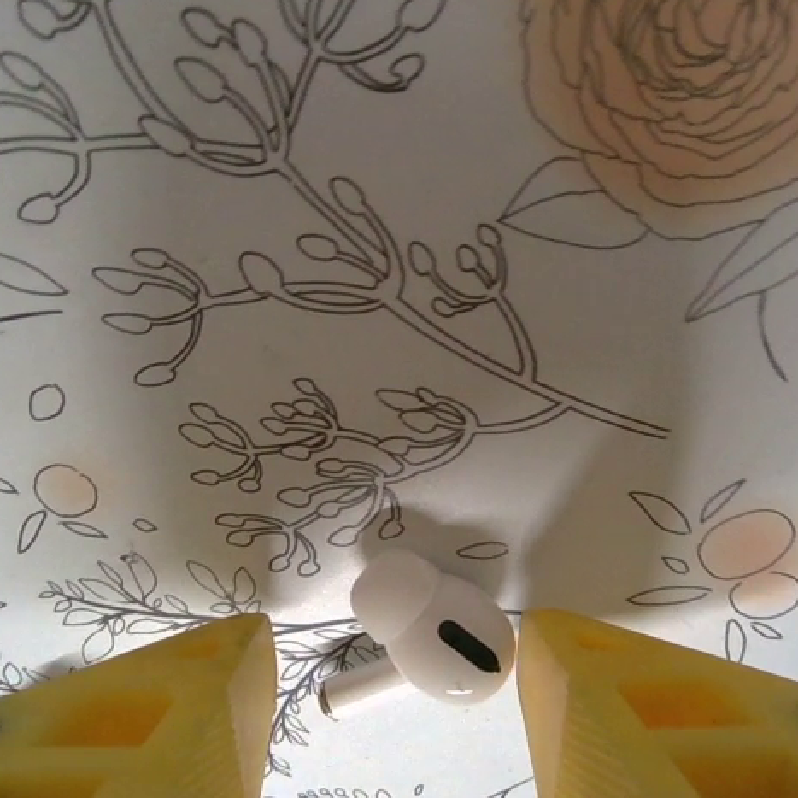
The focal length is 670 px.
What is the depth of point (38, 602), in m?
0.102
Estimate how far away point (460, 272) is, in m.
0.076
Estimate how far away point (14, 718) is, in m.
0.064
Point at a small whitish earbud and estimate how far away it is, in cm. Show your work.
Position in the image: (443, 631)
Edge pixels: (368, 633), (507, 678)
Size in the image = sqrt((507 - 368)^2 + (678 - 633)^2) = 146 px
True size: about 1.9 cm
Distance from the camera = focal length * true size / size in the image = 670 * 1.9 / 146 = 8.7 cm
